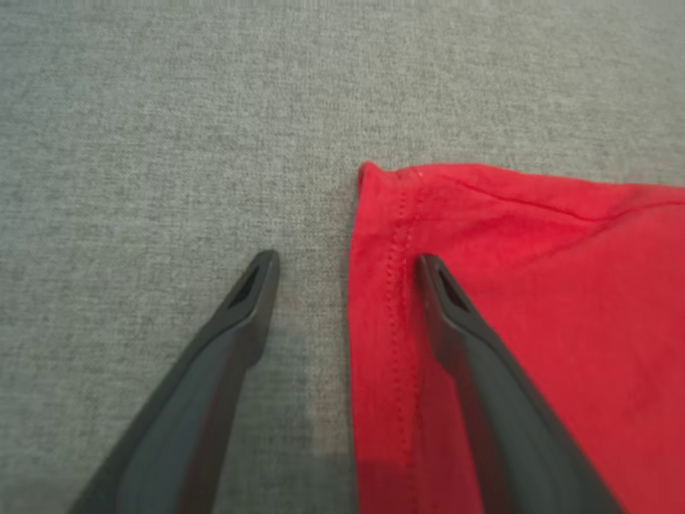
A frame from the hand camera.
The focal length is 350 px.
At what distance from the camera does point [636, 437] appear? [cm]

Seen from the camera, point [636, 437] lies at a depth of 9.4 cm.

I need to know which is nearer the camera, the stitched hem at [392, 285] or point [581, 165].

Between the stitched hem at [392, 285] and point [581, 165], the one that comes first in depth is the stitched hem at [392, 285].

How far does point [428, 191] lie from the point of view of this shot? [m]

In this image, the depth of point [428, 191] is roughly 0.103 m.

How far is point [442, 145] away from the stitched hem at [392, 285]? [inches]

In the real scene, point [442, 145] and the stitched hem at [392, 285] are separated by 2.0 in, point to point.

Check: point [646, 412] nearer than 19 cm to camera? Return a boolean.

True

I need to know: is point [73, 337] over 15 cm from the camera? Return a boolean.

False

